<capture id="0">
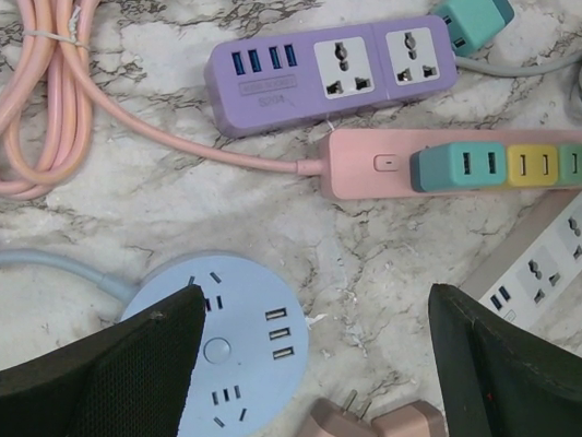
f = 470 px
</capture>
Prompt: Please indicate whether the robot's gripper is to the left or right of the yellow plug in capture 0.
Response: Left.

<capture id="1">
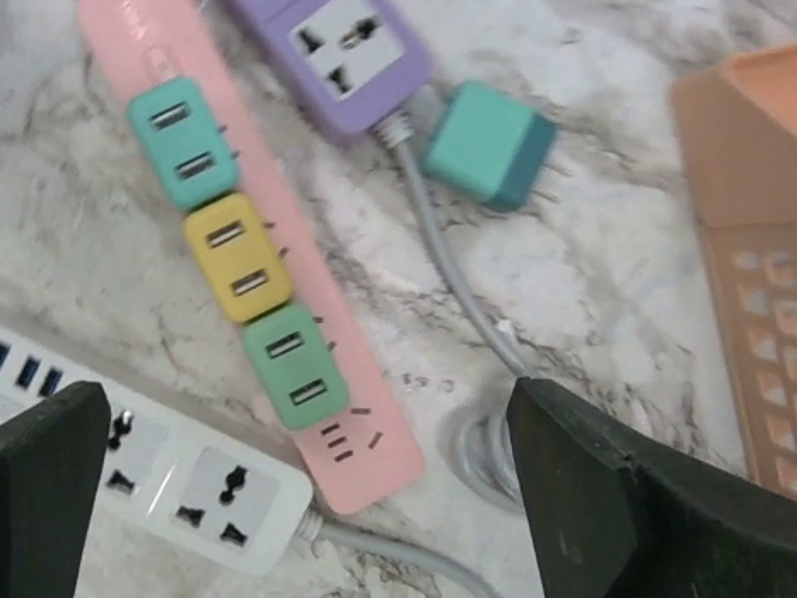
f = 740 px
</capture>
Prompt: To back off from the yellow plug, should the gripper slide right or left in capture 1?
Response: Right.

